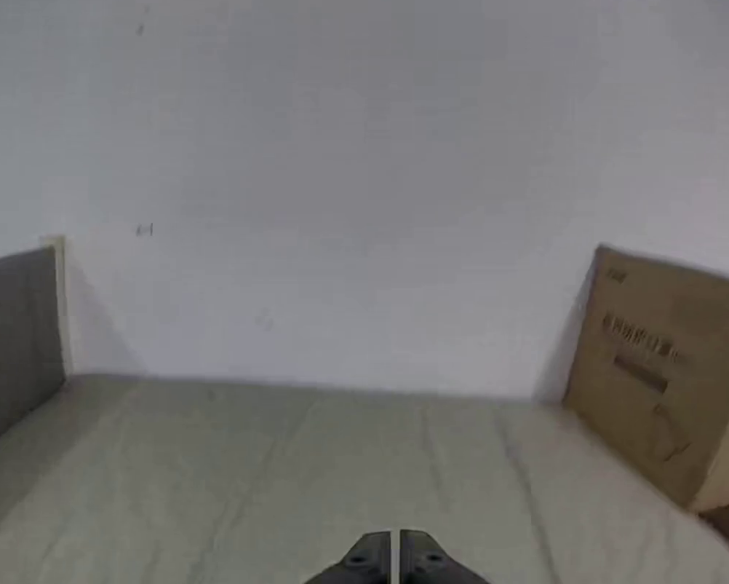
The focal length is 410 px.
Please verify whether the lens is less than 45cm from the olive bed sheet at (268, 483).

No

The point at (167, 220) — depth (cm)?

98.9cm

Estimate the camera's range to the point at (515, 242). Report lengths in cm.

108.4cm

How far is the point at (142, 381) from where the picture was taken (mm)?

1000mm

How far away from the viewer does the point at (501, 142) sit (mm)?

1031mm

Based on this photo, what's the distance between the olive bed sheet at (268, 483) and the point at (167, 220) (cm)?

70.4cm

